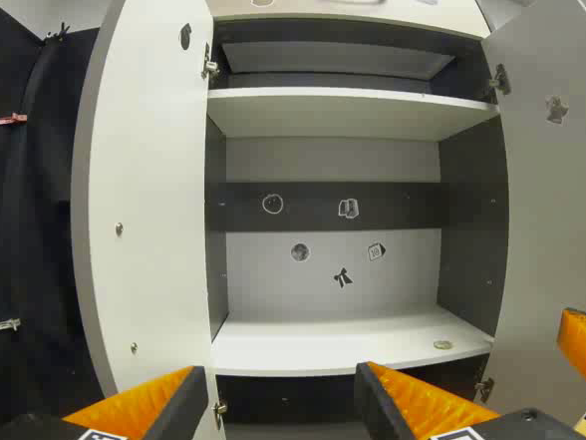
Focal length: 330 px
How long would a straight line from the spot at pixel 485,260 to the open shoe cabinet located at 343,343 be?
roughly 30.7cm
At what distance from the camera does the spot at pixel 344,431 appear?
roughly 45.7cm
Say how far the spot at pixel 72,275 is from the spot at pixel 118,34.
roughly 93.2cm
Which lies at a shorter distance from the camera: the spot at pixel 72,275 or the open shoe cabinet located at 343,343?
the open shoe cabinet located at 343,343
